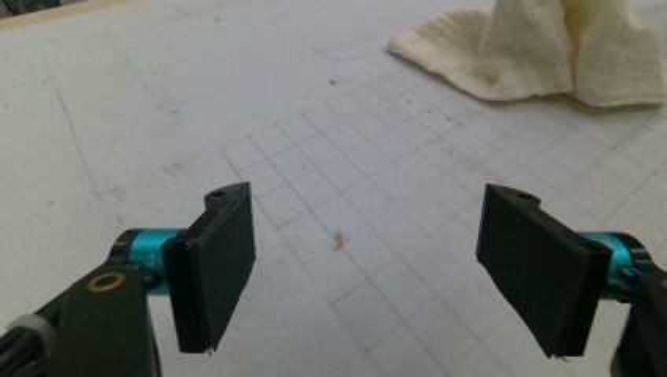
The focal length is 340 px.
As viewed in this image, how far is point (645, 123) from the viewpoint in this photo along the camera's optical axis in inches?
8.97

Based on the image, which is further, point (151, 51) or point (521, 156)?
point (151, 51)

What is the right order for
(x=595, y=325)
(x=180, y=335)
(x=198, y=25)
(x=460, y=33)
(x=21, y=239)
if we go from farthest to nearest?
(x=198, y=25) > (x=460, y=33) > (x=21, y=239) > (x=595, y=325) > (x=180, y=335)

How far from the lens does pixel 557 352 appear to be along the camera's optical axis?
0.071 metres

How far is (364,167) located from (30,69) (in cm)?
28.1

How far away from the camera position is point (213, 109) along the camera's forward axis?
23.7 centimetres

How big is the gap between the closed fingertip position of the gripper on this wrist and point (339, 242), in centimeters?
5.9

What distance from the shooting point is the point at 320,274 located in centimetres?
15.8

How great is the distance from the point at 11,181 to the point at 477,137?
27.8cm

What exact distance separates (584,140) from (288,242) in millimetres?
197

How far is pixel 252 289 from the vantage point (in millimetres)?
153

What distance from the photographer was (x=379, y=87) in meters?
0.253

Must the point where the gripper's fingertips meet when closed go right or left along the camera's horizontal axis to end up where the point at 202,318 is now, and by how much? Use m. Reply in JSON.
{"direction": "left", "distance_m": 0.037}

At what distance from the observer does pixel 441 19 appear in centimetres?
28.2

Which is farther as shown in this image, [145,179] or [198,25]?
[198,25]

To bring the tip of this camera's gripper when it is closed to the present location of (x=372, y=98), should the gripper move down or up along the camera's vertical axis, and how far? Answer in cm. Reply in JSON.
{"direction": "up", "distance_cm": 7.2}

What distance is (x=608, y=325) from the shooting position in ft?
0.463

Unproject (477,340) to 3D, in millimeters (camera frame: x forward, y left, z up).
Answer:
(139, -59, -62)

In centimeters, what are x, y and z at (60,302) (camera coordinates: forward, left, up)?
(6.4, 5.2, -2.2)

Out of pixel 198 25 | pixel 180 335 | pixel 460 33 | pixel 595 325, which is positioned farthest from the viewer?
pixel 198 25

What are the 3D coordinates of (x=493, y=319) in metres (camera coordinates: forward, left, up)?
(0.144, -0.068, -0.056)

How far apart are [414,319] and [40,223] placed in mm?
193

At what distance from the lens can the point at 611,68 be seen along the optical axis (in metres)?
0.228

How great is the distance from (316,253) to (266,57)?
0.189m

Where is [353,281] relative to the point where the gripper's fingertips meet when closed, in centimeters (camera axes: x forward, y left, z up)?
(4.2, 0.1, -3.5)

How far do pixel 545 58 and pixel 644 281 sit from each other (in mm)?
220
